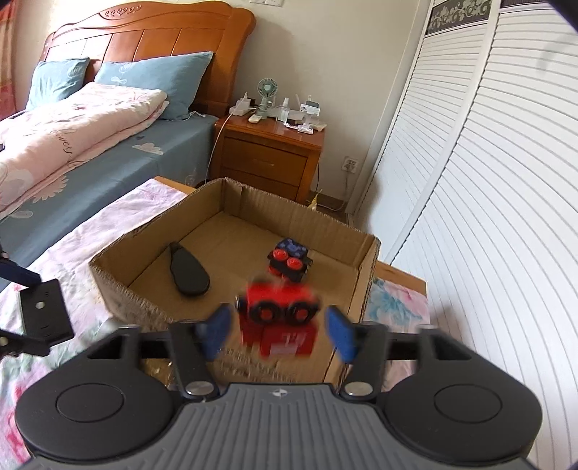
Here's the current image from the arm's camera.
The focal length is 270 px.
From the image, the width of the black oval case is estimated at 0.039 m.
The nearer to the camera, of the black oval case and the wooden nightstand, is the black oval case.
